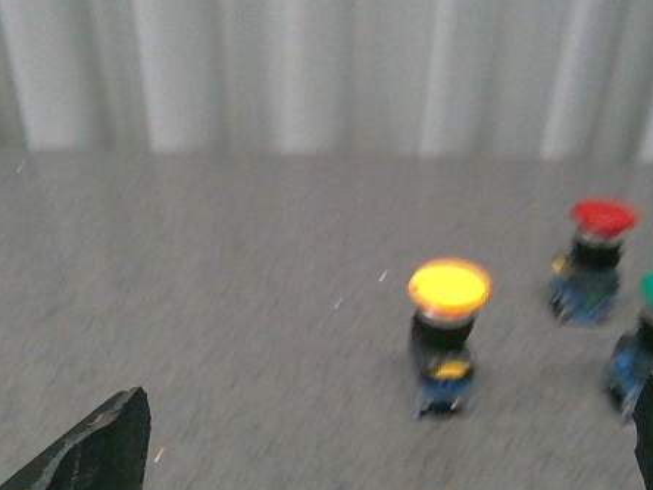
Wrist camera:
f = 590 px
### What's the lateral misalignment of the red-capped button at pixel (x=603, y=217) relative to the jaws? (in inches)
right by 6.3 in

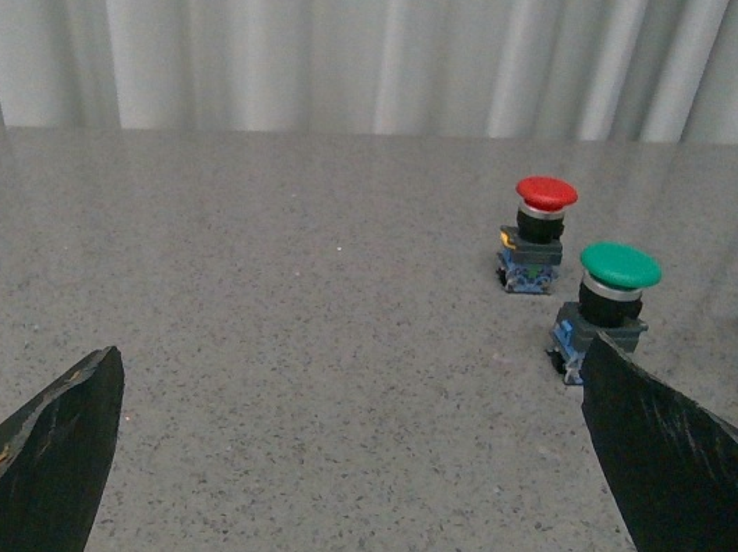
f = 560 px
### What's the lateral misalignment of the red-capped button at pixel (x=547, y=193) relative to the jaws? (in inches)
right by 6.2 in

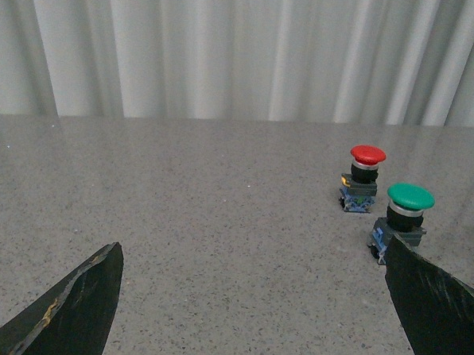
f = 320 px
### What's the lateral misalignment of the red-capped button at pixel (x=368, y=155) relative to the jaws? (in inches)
right by 6.3 in

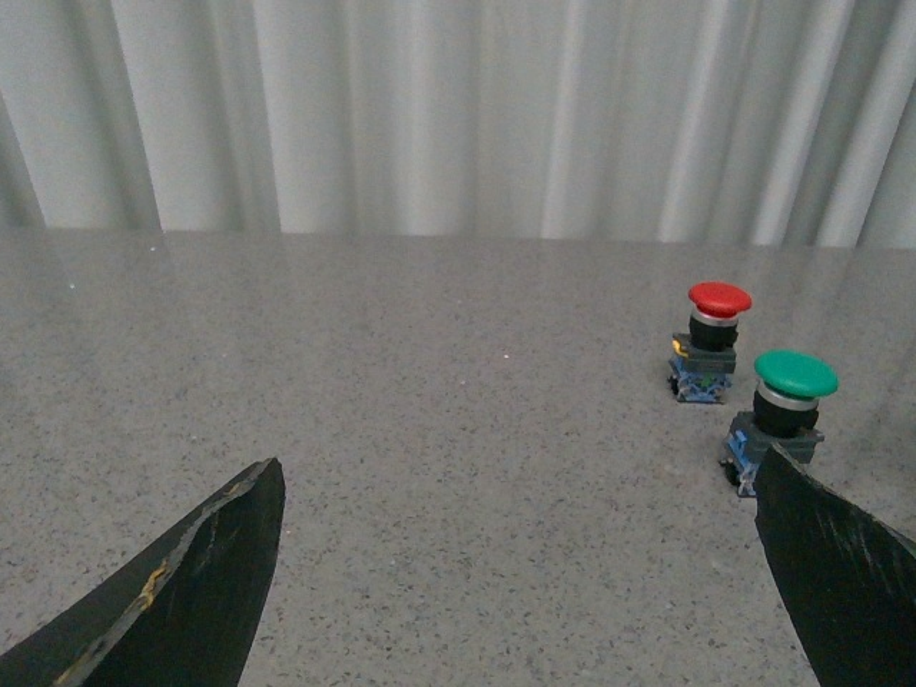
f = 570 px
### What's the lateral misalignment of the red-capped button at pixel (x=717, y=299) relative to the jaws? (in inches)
right by 6.1 in

